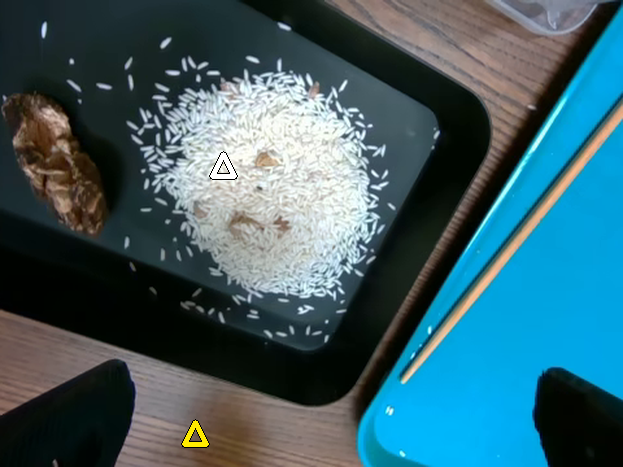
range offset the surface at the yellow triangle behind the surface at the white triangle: 0.053 m
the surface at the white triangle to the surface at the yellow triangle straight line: 0.177 m
